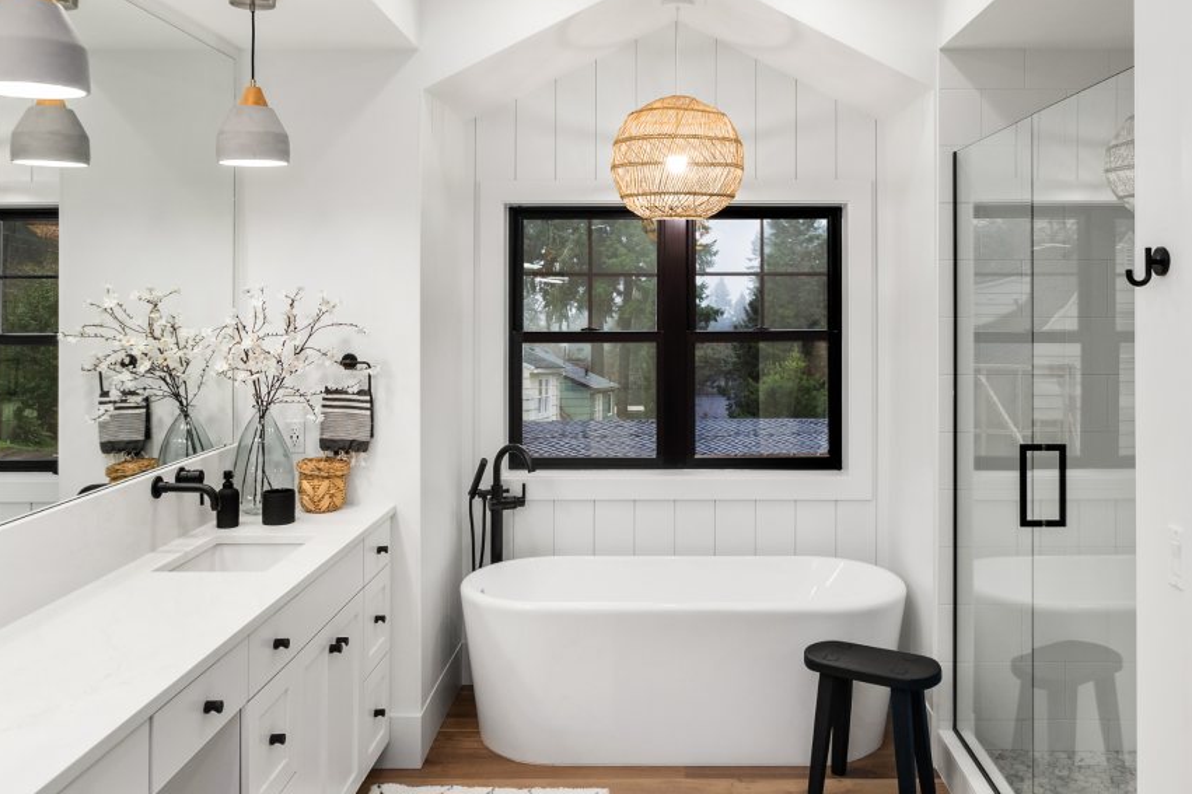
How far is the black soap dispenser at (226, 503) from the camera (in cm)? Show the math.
Edge pixels: (229, 469), (227, 528)
Real size: about 16.8 cm
Size in pixels = sqrt((229 - 227)^2 + (528 - 469)^2) = 59 px
Focal length: about 870 px
Depth = focal length * real size / size in pixels = 870 * 16.8 / 59 = 247.7 cm
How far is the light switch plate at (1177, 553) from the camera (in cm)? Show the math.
Edge pixels: (1175, 526), (1177, 589)
Real size: about 11.3 cm
Size in pixels = sqrt((1177 - 1175)^2 + (589 - 526)^2) = 63 px
Depth = focal length * real size / size in pixels = 870 * 11.3 / 63 = 156.0 cm
